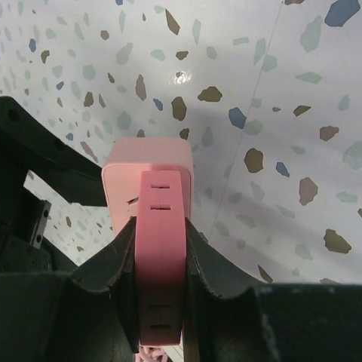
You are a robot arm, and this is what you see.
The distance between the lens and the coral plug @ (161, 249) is 3.9 in.
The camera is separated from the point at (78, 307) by 1.8 in.
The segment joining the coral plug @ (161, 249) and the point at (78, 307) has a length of 2.2 in.
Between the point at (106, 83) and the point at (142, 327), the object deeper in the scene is the point at (106, 83).
